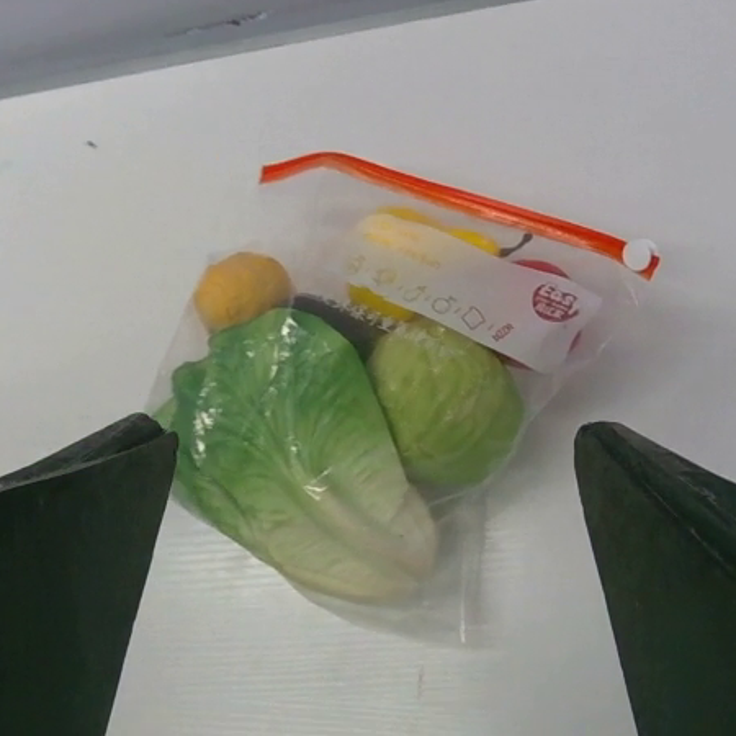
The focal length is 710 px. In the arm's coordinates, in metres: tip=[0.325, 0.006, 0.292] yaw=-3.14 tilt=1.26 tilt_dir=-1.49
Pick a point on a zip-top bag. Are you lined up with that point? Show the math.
Zip-top bag: pixel (416, 442)
Spot straight below the gripper: (488, 553)
Error right in the image ≈ -0.026 m
Error up in the image ≈ 0.046 m
Image right, in the arm's axes = (cos(yaw), sin(yaw)) = (cos(-3.14), sin(-3.14)) = (-1.000, -0.002)
Image up, in the arm's axes = (-sin(yaw), cos(yaw)) = (0.002, -1.000)
Move = error right × image right + error up × image up = -0.026 × (-1.000, -0.002) + 0.046 × (0.002, -1.000) = (0.026, -0.046) m
Goal = tip + move = (0.325, 0.006) + (0.026, -0.046) = (0.351, -0.040) m
Distance to move = √(0.026² + (-0.046)²) = 0.053 m
Lined up (within 0.02 m)? 0.053 ≥ 0.02, so no
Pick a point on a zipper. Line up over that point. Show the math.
Zipper: pixel (448, 198)
Spot straight below the gripper: (488, 553)
Error right in the image ≈ -0.007 m
Error up in the image ≈ 0.191 m
Image right, in the arm's axes = (cos(yaw), sin(yaw)) = (cos(-3.14), sin(-3.14)) = (-1.000, -0.002)
Image up, in the arm's axes = (-sin(yaw), cos(yaw)) = (0.002, -1.000)
Move = error right × image right + error up × image up = -0.007 × (-1.000, -0.002) + 0.191 × (0.002, -1.000) = (0.007, -0.191) m
Goal = tip + move = (0.325, 0.006) + (0.007, -0.191) = (0.332, -0.185) m
Distance to move = √(0.007² + (-0.191)²) = 0.191 m
Already lined up (within 0.02 m)? 0.191 ≥ 0.02, so no
